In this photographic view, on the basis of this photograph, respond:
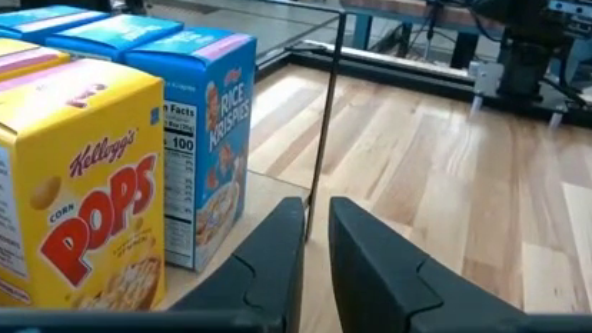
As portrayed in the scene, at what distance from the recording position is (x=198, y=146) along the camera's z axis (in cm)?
22.2

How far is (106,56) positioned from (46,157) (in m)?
0.091

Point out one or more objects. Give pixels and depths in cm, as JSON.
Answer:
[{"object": "yellow boxes", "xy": [55, 186], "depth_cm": 15.1}, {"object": "blue boxes", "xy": [198, 129], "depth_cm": 21.8}]

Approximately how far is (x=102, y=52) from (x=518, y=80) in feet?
2.063

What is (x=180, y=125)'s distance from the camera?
0.218m

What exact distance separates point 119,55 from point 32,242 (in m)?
0.103

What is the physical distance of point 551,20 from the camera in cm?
50.1

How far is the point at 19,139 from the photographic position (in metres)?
0.133

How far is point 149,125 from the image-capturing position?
18.8 centimetres

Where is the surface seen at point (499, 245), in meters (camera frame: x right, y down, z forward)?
(0.171, 0.066, 0.399)

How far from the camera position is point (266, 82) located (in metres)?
0.704

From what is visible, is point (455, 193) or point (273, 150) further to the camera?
point (273, 150)

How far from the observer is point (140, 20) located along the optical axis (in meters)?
0.264

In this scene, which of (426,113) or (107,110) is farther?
(426,113)

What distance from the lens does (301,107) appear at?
62.8cm

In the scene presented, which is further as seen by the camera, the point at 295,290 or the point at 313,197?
the point at 313,197

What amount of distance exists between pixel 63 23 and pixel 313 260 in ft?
0.765

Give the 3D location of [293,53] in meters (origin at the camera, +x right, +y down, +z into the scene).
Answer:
(-0.005, -0.197, 0.799)
